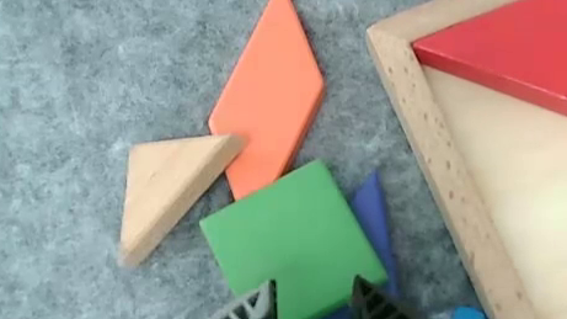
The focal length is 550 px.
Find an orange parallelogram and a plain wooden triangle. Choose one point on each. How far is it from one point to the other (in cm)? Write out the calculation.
Orange parallelogram: at (268, 94), depth ≈ 15.7 cm
Plain wooden triangle: at (165, 186), depth ≈ 15.3 cm
Gap across the image ≈ 3.9 cm
Depth gap = 15.7 - 15.3 = 0.4 cm
Total distance = sqrt(gap across the image^2 + depth gap^2) = sqrt(3.9^2 + 0.4^2) = 3.9 cm
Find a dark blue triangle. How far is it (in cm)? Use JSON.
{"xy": [373, 218], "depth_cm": 14.7}
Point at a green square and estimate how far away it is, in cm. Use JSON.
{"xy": [292, 242], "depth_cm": 13.7}
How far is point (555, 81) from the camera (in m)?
0.152
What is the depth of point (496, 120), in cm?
15.7
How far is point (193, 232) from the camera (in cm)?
15.8
